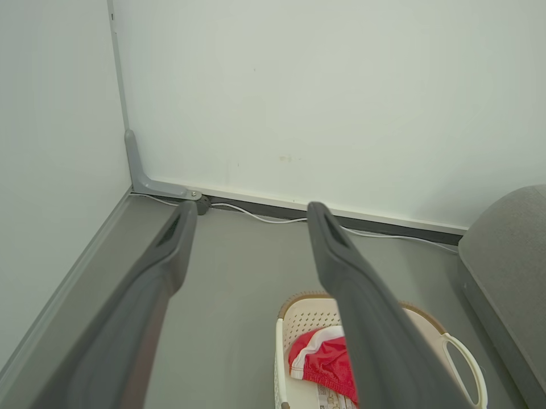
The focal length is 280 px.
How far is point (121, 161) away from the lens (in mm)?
612

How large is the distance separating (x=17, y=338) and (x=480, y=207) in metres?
1.03

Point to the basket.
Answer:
(302,317)

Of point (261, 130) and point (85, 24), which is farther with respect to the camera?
point (261, 130)

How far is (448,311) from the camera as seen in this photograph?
656mm

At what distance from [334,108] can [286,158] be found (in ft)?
0.53

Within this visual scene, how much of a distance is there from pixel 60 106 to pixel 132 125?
0.816ft

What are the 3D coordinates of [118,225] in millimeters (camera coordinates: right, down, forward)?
(-387, 53, 657)

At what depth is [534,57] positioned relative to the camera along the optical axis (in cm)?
55.8

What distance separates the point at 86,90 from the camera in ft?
1.44

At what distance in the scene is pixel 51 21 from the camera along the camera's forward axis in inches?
13.11

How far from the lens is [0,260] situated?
0.31 metres

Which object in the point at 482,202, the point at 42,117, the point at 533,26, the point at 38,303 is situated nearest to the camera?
the point at 42,117

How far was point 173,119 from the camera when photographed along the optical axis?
0.62 meters

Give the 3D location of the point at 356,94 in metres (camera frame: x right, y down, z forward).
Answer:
(0.176, -0.235, 0.604)

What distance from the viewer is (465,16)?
51.7 centimetres

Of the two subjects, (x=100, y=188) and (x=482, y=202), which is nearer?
(x=100, y=188)

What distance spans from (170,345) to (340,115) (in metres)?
0.58
